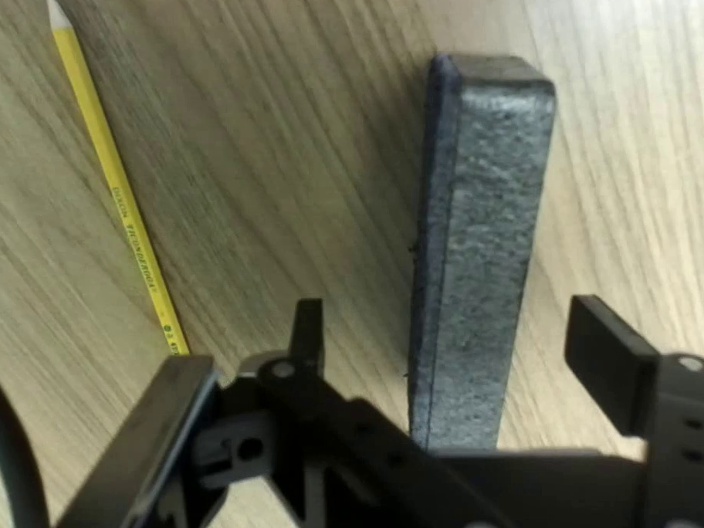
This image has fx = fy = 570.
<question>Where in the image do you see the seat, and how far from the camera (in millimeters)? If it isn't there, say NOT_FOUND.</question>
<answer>NOT_FOUND</answer>
<question>Give me the depth of the point at (52, 461). Answer in millimeters. Tell me briefly.</question>
<answer>297 mm.</answer>
<question>Say the depth of the point at (371, 188). Answer in millimeters. Tell me briefly.</question>
<answer>I'd estimate 209 mm.</answer>
<question>How far away does the yellow pencil sit from the point where this was shot? Answer in millimeters. Tell me briefly. If it isn't there, say NOT_FOUND.</question>
<answer>Maybe 213 mm.</answer>
